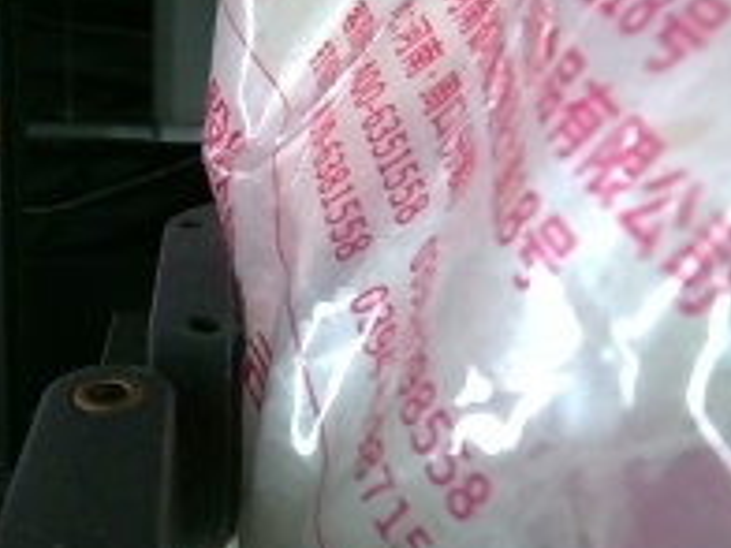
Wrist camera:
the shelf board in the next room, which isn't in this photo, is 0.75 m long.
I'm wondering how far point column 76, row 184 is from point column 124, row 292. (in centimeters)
24.1
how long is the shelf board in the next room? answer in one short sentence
the shelf board is 0.75 m long.
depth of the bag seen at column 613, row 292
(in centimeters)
6.0
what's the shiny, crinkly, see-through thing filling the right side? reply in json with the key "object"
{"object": "plastic bag"}
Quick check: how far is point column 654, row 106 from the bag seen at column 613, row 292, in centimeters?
1.3
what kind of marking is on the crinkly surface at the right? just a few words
pinkish-red chinese characters and numbers
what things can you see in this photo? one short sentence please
there's a shiny plastic bag with printing on it and some dark gripper parts at the left, against a dark background.
